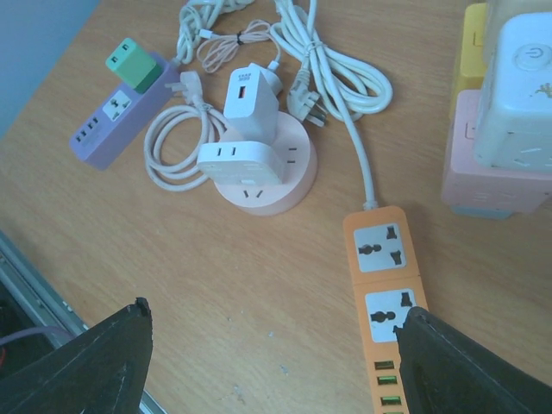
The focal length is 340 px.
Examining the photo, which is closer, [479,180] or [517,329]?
[479,180]

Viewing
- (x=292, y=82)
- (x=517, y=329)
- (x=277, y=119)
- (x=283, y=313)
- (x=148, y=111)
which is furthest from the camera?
(x=148, y=111)

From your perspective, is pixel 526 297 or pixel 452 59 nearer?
pixel 526 297

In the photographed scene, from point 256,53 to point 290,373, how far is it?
0.341 meters

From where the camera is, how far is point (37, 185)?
46.2 centimetres

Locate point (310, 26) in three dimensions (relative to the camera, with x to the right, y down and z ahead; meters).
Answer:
(0.037, -0.180, 0.340)

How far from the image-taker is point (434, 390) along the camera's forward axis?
7.9 centimetres

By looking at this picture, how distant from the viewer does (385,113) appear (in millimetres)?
320

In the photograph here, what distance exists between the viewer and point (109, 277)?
372 mm

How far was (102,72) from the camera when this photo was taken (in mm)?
491

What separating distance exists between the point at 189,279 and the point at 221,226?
0.061 meters

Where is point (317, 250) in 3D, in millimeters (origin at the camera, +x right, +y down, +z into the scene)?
(39, 41, 302)

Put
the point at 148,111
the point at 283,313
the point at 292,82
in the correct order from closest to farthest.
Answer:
the point at 283,313
the point at 292,82
the point at 148,111

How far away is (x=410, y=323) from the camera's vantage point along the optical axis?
86 millimetres

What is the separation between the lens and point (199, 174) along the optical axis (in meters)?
0.371

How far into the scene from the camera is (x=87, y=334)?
2.86 inches

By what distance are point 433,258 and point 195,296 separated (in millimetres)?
217

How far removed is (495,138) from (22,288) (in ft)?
1.653

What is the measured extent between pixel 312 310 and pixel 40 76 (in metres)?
0.607

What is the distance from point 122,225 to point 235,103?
0.207 metres

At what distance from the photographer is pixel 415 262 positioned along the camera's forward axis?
24.4cm

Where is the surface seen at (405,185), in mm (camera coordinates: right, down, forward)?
(114, -16, 293)

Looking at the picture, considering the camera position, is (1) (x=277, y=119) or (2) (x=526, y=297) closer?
(2) (x=526, y=297)
